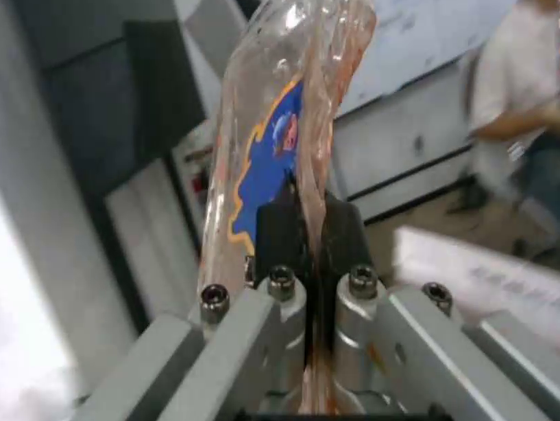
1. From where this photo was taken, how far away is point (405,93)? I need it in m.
3.001 metres
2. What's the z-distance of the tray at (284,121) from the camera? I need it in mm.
141 millimetres
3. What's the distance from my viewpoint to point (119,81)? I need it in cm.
89.8 centimetres
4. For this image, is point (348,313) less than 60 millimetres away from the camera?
no
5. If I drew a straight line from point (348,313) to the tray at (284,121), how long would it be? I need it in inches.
2.9 inches
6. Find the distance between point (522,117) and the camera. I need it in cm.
153.0 centimetres
